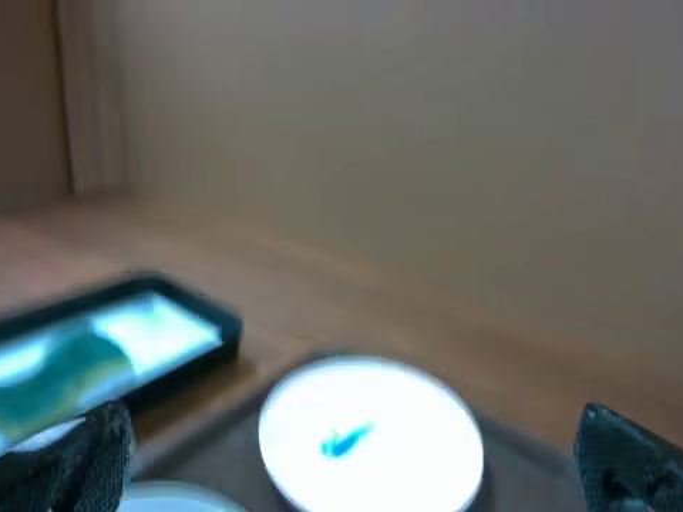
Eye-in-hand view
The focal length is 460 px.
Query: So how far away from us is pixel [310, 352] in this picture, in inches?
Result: The camera is 20.3 in from pixel [310, 352].
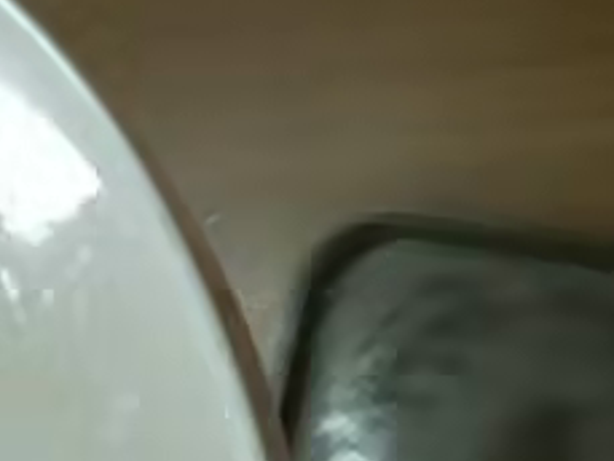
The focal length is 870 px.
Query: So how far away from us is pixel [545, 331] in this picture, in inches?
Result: The camera is 13.9 in from pixel [545, 331].
